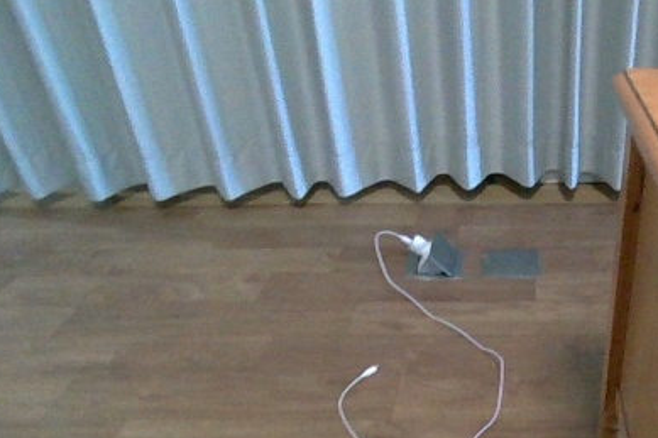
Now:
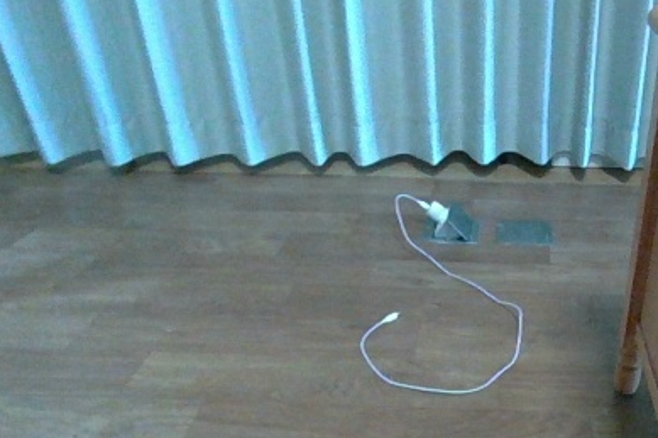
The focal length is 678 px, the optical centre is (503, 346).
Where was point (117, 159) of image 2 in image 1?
[99, 195]
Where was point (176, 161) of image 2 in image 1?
[157, 196]
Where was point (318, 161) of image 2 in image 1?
[299, 193]
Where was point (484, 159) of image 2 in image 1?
[469, 184]
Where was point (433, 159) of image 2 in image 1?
[417, 186]
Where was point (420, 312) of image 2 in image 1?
[400, 363]
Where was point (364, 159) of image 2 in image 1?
[346, 189]
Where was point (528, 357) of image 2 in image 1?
[509, 412]
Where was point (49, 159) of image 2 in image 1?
[33, 196]
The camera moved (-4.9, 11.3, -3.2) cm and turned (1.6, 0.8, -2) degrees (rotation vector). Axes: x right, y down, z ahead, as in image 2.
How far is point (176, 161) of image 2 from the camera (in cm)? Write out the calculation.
Same point in image 1: (157, 196)
Lens distortion: small
With the camera's turn undone = (157, 196) rotated by (-1.6, -0.8, 2) degrees = (152, 203)
Disparity in y = 203 - 161 = 42 px
Pixels from centre = 203 - 346 = -143 px
Depth = (focal length × move down - pixels from centre × move ahead) / disparity = (678 × 11.3 - (-143) × (-3.2)) / 42 = (7661.4 - 457.6) / 42 = 7203.8 / 42 = 171.5 cm
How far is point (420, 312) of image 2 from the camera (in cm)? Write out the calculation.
Same point in image 1: (400, 363)
Lens distortion: small
With the camera's turn undone = (400, 363) rotated by (-1.6, -0.8, 2) degrees = (389, 378)
Disparity in y = 378 - 312 = 66 px
Pixels from centre = 378 - 346 = 32 px
Depth = (focal length × move down - pixels from centre × move ahead) / disparity = (678 × 11.3 - 32 × (-3.2)) / 66 = (7661.4 - (-102.4)) / 66 = 7763.8 / 66 = 117.6 cm
